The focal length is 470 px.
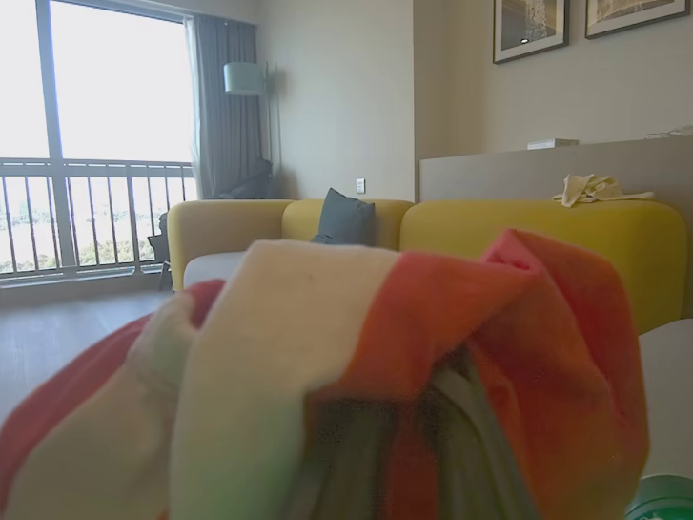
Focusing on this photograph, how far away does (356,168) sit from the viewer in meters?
2.72

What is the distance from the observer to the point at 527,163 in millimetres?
1712

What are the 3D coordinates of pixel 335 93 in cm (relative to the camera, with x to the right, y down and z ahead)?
(-6.6, -98.9, 281.6)

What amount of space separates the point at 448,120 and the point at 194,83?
191.4 centimetres

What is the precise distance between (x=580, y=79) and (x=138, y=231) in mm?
2924

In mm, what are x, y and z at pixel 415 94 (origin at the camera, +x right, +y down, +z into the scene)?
(337, -818, 2281)

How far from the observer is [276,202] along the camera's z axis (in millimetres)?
2826

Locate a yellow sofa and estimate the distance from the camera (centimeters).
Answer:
(629, 240), 117.8 centimeters

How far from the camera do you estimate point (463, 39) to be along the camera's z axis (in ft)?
7.57

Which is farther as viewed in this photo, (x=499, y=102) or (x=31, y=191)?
(x=31, y=191)

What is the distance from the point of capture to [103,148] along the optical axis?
3.30 m

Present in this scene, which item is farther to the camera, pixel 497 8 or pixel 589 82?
pixel 497 8

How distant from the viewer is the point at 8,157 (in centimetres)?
304.9

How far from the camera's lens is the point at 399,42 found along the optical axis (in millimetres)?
2333

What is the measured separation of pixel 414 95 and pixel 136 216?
2143 mm

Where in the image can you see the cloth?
[388,353]

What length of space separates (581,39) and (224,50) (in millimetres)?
2513

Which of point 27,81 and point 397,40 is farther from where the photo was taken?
point 27,81

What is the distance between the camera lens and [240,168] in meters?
3.53
